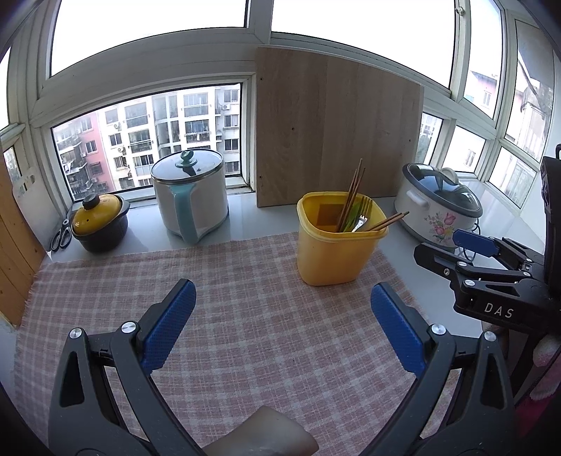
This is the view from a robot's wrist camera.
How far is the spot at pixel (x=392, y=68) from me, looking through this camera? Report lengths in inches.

~20.5 inches

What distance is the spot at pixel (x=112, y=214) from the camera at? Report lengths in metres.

~0.378 metres

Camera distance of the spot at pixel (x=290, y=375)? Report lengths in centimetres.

~25.3 centimetres

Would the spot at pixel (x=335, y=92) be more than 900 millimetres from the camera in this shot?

No

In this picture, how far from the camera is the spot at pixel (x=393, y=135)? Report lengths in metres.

~0.563 metres

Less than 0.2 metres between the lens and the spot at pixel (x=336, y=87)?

No

